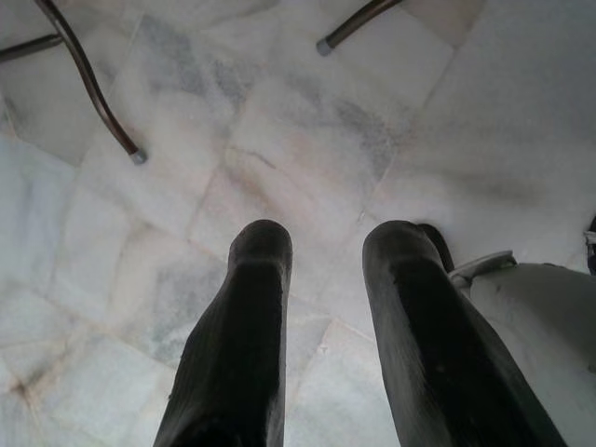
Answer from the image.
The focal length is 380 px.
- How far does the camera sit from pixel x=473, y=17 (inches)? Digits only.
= 23.4
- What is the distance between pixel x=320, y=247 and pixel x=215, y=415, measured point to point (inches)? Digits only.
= 23.2
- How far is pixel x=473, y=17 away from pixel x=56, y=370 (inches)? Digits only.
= 40.8
